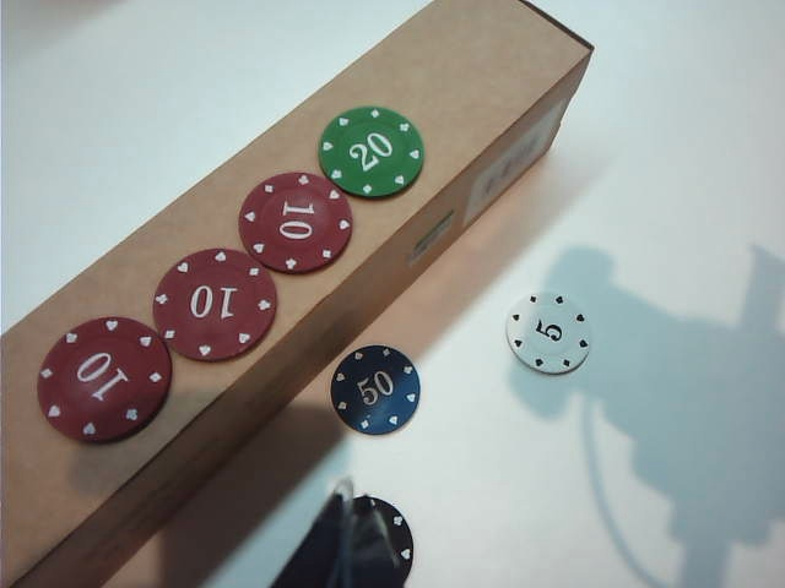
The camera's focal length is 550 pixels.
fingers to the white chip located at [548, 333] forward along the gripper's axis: 15.0 centimetres
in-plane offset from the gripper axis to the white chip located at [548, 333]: Right 7.4 centimetres; down 5.9 centimetres
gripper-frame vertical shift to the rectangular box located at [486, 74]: Up 4.9 centimetres
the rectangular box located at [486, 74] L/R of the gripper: Right
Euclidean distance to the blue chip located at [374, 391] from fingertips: 14.5 centimetres
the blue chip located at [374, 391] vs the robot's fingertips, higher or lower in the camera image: Higher
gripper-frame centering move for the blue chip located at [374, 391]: Left 0.4 centimetres; down 7.3 centimetres
